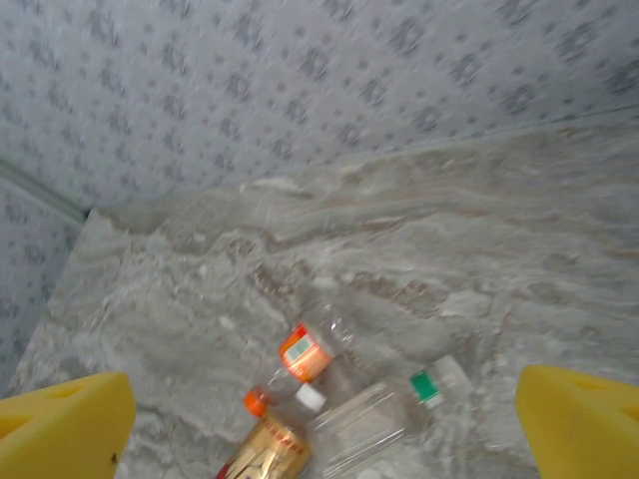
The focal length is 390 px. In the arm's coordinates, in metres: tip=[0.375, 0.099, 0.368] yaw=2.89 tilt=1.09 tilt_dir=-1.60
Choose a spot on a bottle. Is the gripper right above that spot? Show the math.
Bottle: at (389, 411)
Where the gripper would land: (472, 472)
Gap right in the image ≈ -0.071 m
Gap up in the image ≈ 0.058 m
Image right, in the arm's axes = (cos(yaw), sin(yaw)) = (cos(2.89), sin(2.89)) = (-0.969, 0.249)
Image up, in the arm's axes = (-sin(yaw), cos(yaw)) = (-0.249, -0.969)
Move = gap right × image right + gap up × image up = -0.071 × (-0.969, 0.249) + 0.058 × (-0.249, -0.969) = (0.054, -0.074) m
New position = tip + move = (0.375, 0.099) + (0.054, -0.074) = (0.429, 0.025) m
Distance to move = √(0.054² + (-0.074)²) = 0.092 m
Lined up (within 0.02 m)? 0.092 ≥ 0.02, so no
